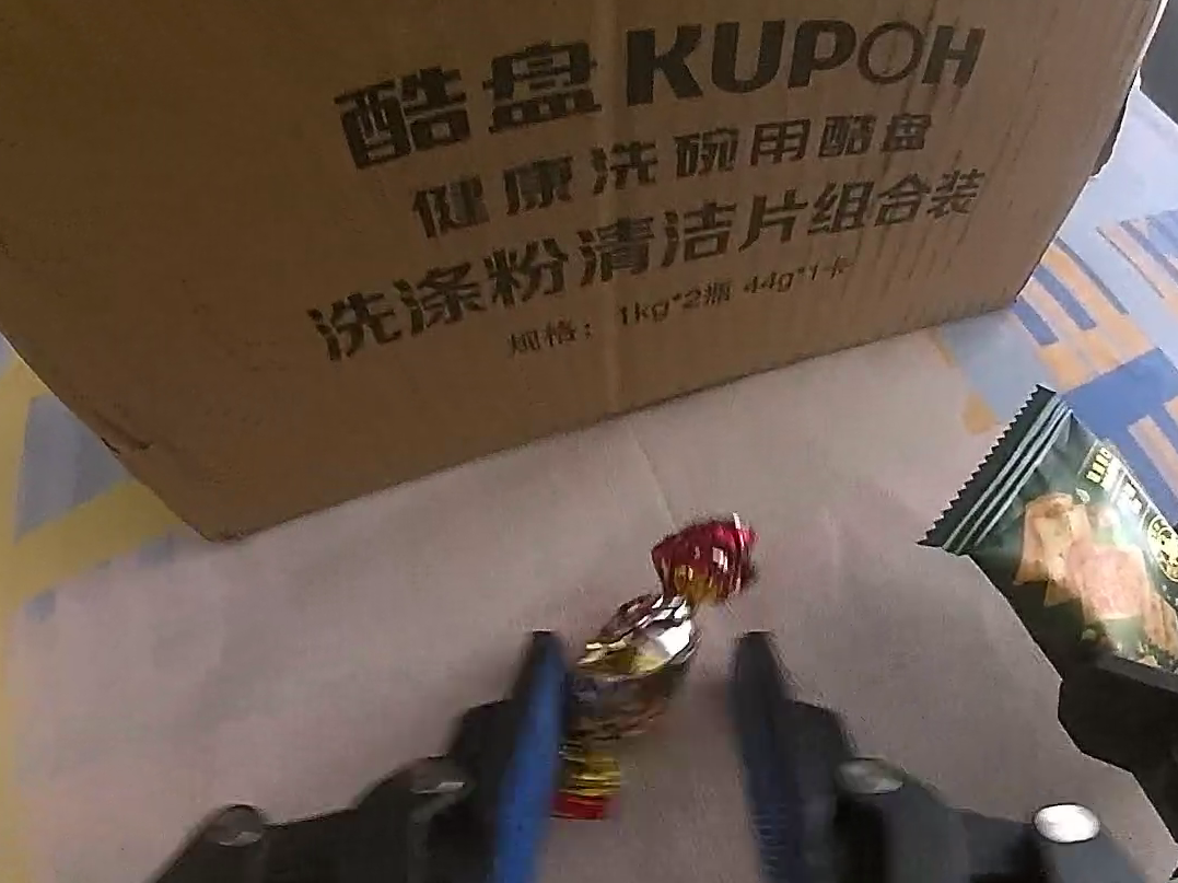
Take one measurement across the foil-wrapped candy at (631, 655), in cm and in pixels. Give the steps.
Real size ≈ 1.7 cm
Endpoints: (595, 633), (678, 685)
Size in the image = √((678 − 595)² + (685 − 633)²) = 98 px
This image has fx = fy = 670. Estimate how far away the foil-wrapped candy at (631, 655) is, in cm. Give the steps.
Distance from the camera = focal length × real size / size in the image = 670 × 1.7 / 98 = 11.6 cm
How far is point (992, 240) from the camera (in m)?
0.142
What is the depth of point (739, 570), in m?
0.127
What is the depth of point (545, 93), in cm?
7.8
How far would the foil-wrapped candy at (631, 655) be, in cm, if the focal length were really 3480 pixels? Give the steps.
Distance from the camera = focal length × real size / size in the image = 3480 × 1.7 / 98 = 60.4 cm
